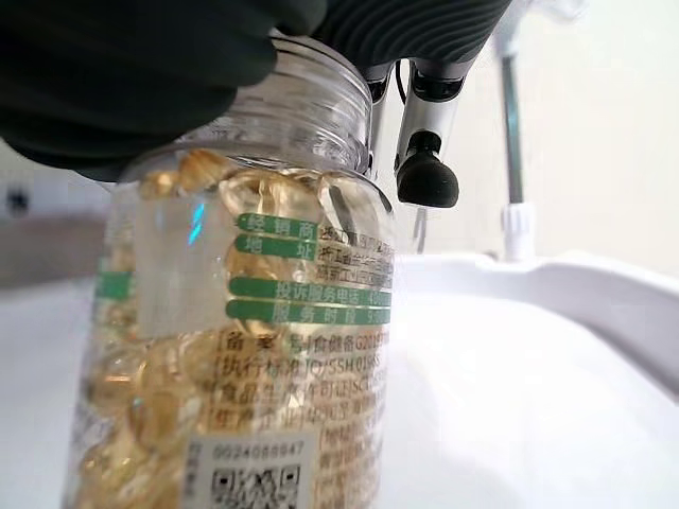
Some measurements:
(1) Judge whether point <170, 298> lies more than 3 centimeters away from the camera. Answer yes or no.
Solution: yes
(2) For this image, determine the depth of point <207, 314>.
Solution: The camera depth at point <207, 314> is 6.4 centimeters.
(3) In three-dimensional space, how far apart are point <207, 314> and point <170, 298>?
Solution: The distance from point <207, 314> to point <170, 298> is 0.8 centimeters.
